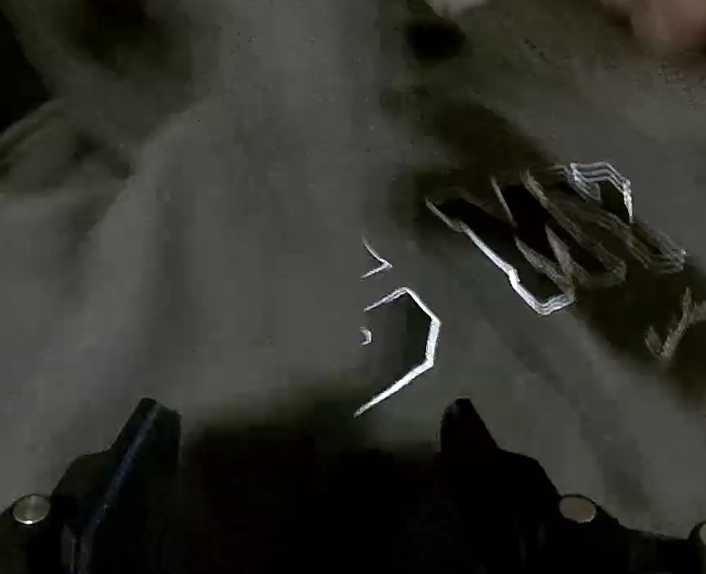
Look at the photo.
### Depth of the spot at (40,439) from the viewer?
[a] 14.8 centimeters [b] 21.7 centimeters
a

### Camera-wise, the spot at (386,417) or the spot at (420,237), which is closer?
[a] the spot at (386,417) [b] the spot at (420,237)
a

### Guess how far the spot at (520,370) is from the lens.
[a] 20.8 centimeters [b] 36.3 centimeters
a

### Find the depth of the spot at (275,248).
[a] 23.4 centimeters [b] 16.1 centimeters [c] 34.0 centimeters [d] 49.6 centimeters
a

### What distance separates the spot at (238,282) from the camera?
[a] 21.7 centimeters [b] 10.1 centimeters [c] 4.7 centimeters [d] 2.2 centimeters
a

